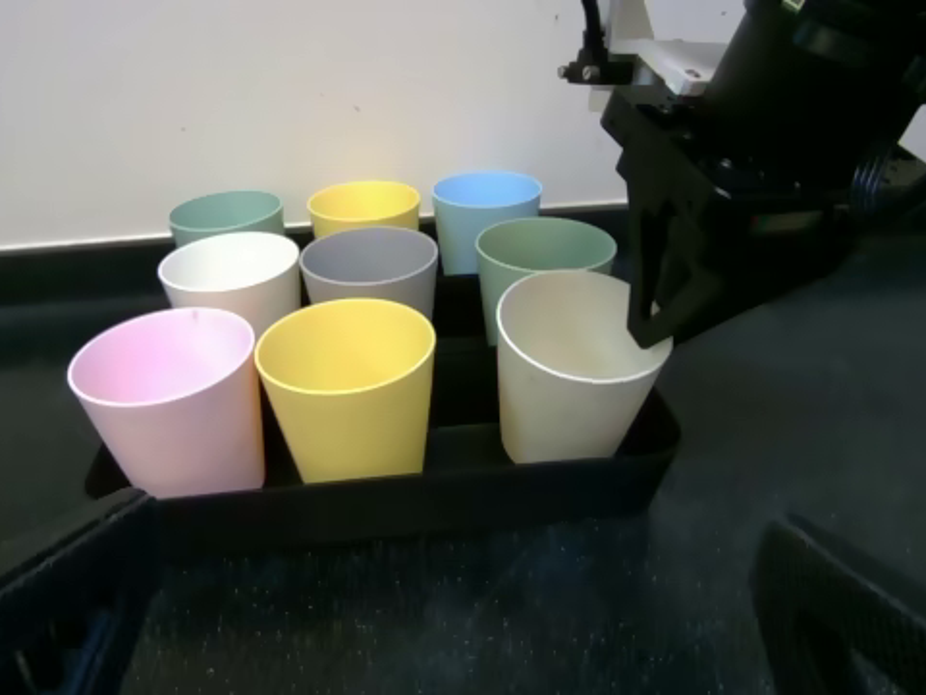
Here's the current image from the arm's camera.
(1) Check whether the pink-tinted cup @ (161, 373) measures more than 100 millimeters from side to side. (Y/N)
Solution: N
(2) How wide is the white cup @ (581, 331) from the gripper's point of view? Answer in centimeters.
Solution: 6.8
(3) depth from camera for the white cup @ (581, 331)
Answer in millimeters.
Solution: 289
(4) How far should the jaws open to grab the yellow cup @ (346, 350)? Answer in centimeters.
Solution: 6.5
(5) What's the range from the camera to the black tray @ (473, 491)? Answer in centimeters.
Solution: 26.5
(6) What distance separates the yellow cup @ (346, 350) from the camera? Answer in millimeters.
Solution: 298
